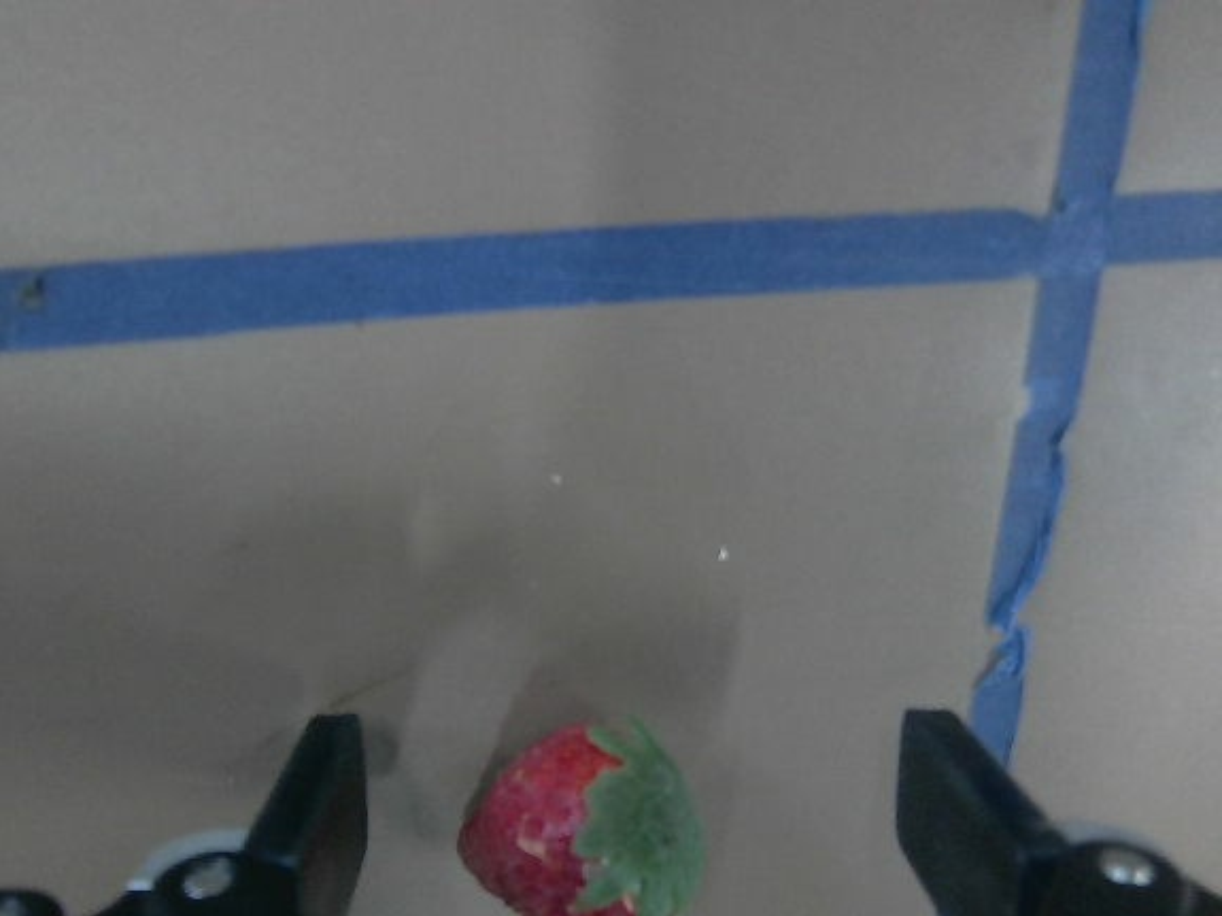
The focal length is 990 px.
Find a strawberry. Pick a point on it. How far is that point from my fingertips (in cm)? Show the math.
Where the fingertips would meet: at (630, 748), depth ~ 15.9 cm
Strawberry: at (581, 838), depth ~ 13.5 cm
Ahead = object depth - fingertip depth = 13.5 - 15.9 = -2.4 cm
Right of the fingertips ~ -0.8 cm
Down from the fingertips ~ 0.6 cm
Total distance = sqrt(ahead**2 + right**2 + down**2) = sqrt((-2.4)**2 + (-0.8)**2 + 0.6**2) = 2.6 cm
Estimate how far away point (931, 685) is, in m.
0.168
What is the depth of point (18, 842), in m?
0.148
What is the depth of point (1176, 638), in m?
0.174
